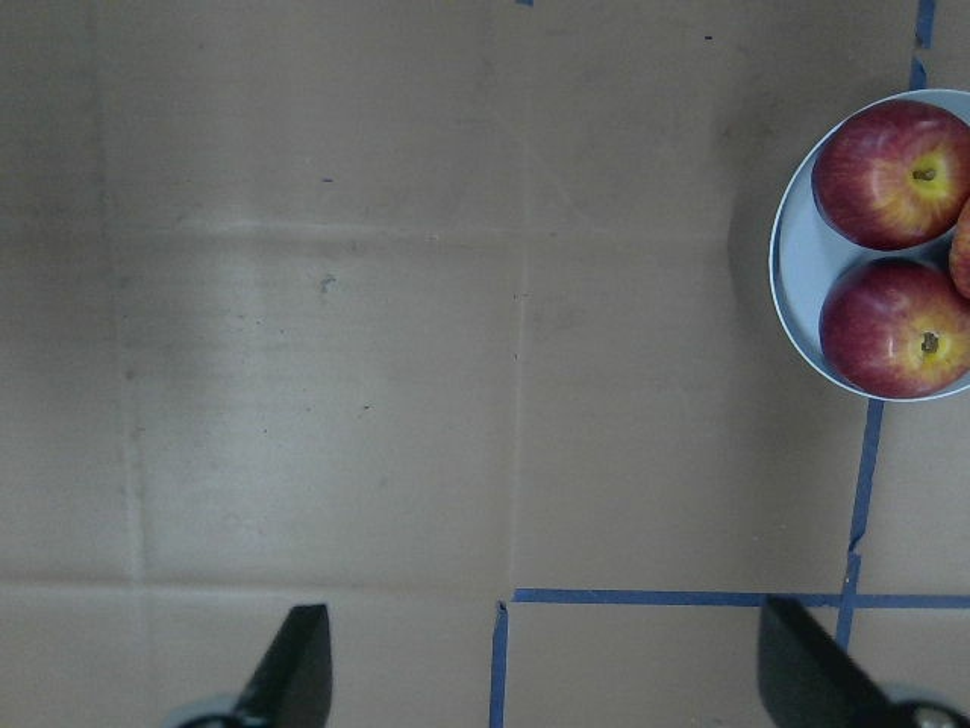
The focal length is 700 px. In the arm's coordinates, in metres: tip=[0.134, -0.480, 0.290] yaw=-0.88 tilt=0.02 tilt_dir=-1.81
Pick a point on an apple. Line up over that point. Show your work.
Apple: pixel (890, 173)
Spot straight below the gripper: (502, 397)
Gap right in the picture ≈ 0.198 m
Gap up in the picture ≈ 0.123 m
Picture right, in the arm's axes = (cos(yaw), sin(yaw)) = (cos(-0.88), sin(-0.88)) = (0.637, -0.771)
Picture up, in the arm's axes = (-sin(yaw), cos(yaw)) = (0.771, 0.637)
Move = gap right · picture right + gap up · picture up = 0.198 · (0.637, -0.771) + 0.123 · (0.771, 0.637) = (0.221, -0.074) m
Goal = tip + move = (0.134, -0.480) + (0.221, -0.074) = (0.355, -0.554) m
Length of the move = √(0.221² + (-0.074)²) = 0.233 m
Lined up before moving (within 0.02 m)? 0.233 ≥ 0.02, so no
